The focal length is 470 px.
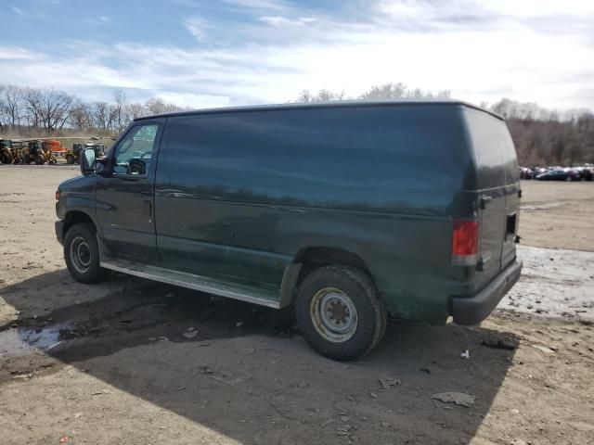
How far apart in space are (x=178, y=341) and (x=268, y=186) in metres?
1.84

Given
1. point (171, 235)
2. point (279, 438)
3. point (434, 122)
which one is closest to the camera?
point (279, 438)

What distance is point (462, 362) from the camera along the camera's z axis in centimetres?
437

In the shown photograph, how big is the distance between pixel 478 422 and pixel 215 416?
6.24ft

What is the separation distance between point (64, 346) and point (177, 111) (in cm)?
278

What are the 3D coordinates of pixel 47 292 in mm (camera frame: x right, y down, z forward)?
(-3306, 930, 6223)

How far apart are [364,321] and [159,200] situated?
276cm

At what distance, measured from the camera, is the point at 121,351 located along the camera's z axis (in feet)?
14.8

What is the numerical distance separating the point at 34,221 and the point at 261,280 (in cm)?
976

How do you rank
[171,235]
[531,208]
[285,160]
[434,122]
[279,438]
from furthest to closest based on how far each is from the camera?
1. [531,208]
2. [171,235]
3. [285,160]
4. [434,122]
5. [279,438]

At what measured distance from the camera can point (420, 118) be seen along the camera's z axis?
12.5 feet

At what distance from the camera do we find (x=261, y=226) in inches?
181

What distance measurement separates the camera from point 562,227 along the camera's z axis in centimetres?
1375

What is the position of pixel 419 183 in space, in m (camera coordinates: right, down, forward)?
(0.97, -0.31, 3.71)

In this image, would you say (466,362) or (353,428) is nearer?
(353,428)

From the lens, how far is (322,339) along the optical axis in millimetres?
4398

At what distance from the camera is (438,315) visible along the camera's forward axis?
381 centimetres

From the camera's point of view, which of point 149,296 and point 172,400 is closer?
point 172,400

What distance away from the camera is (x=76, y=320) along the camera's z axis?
529 centimetres

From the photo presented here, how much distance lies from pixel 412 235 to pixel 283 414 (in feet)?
5.56

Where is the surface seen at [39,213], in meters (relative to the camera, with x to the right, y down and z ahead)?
(-7.41, -0.25, 13.50)

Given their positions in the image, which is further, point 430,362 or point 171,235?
point 171,235

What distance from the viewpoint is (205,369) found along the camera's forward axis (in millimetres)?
4168
